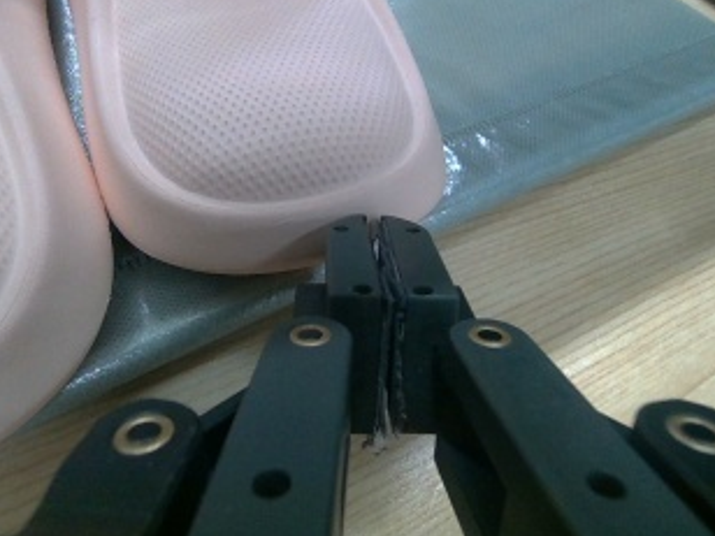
estimated 3D distance, pixel (488, 326) to pixel (84, 295) (cm) ... 7.6
pixel (66, 342) z-depth (cm) ... 9.2
d(pixel (142, 439), pixel (8, 430)) (cm) ... 4.6
pixel (142, 439) distance to camera (cm) ... 5.8
farthest of pixel (658, 351) and pixel (484, 26) ... pixel (484, 26)
depth of pixel (8, 430) (cm) ... 8.6
Euclidean pixel (484, 26)–pixel (66, 342) (cm) ... 18.4
pixel (84, 295) camera depth (cm) ... 9.6
